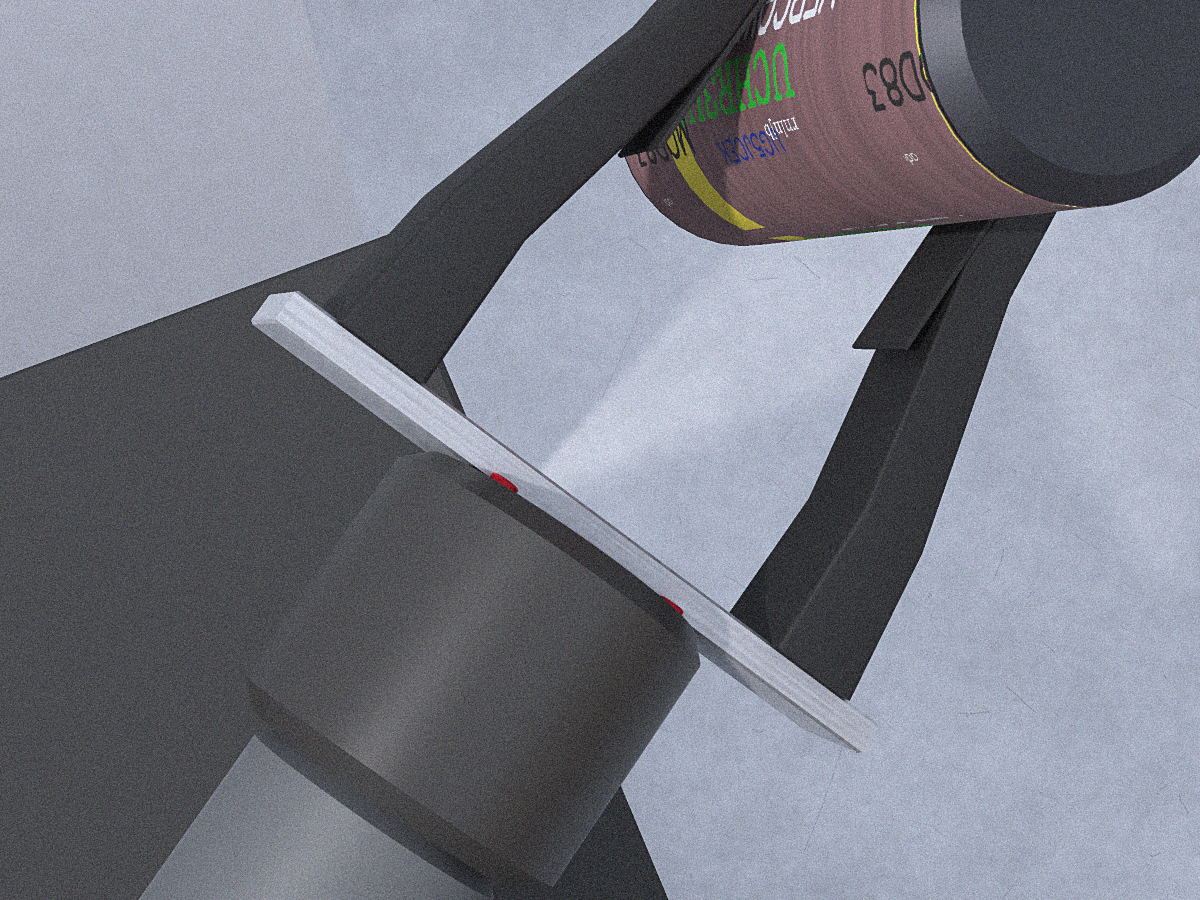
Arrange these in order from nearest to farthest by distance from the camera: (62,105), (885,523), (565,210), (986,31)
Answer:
(986,31) → (885,523) → (62,105) → (565,210)

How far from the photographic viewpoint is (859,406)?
355 millimetres

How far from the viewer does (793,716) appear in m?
0.350

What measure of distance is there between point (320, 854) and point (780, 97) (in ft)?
0.450

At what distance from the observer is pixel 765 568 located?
35.4 centimetres

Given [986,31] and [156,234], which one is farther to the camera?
[156,234]

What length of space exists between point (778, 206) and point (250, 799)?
134mm

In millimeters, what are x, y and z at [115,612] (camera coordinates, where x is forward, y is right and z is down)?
(479, -114, 38)

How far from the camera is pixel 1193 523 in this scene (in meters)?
1.230

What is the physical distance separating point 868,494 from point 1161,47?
89 millimetres

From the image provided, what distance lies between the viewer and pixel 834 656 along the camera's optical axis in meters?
0.335

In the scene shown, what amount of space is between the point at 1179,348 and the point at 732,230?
0.946 meters

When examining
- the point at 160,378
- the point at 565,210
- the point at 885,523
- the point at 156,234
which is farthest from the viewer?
the point at 565,210

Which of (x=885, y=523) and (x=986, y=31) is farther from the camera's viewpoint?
(x=885, y=523)

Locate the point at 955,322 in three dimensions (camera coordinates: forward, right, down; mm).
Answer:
(341, 59, -21)

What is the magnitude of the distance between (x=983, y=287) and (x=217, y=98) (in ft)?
1.298

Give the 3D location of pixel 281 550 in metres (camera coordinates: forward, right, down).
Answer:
(0.484, -0.075, 0.024)

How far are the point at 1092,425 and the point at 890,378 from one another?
938mm

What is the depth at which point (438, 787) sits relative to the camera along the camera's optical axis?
0.297 metres

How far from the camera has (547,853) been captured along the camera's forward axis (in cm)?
30.9

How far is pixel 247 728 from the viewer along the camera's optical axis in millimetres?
469

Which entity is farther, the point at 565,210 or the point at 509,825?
the point at 565,210

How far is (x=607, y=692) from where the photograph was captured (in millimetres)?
306
